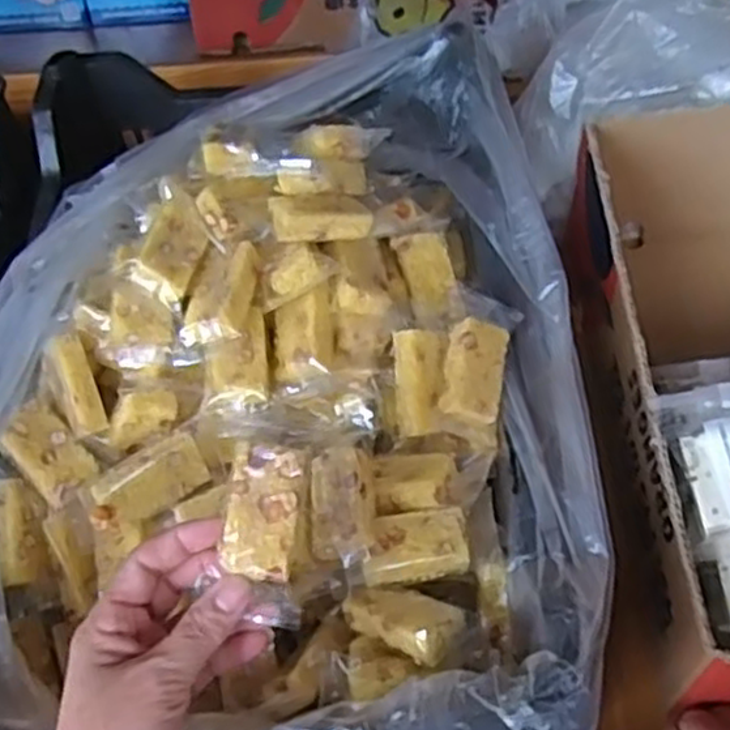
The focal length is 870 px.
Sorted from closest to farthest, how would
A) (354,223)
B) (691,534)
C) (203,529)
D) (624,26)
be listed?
(203,529) < (691,534) < (354,223) < (624,26)

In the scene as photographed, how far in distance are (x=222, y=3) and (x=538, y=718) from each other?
879mm

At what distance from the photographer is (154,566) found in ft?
1.399

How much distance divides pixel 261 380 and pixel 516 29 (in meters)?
0.493

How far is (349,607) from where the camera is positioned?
504mm

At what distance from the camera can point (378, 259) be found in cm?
56.9

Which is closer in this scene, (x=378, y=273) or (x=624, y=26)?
(x=378, y=273)

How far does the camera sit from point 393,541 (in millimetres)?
509

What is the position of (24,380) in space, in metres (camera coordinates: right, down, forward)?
(-0.213, 0.010, 0.540)

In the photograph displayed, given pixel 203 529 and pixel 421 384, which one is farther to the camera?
pixel 421 384

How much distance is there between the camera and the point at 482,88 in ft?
2.022

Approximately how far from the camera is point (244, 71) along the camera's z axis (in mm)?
904

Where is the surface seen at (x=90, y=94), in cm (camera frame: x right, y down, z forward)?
(-22.4, -22.1, 70.8)

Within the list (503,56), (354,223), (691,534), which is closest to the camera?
(691,534)

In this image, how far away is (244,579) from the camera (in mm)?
416

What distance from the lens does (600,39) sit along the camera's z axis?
647 mm

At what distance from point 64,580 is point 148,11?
2.948 feet

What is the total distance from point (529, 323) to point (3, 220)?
1.514 ft

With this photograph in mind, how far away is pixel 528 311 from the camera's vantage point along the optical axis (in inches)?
22.19

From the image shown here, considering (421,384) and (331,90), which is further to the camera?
(331,90)

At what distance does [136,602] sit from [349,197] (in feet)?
0.932

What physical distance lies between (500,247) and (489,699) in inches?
11.70

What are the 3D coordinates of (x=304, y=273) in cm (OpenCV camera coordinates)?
(-3.7, -5.6, 53.1)
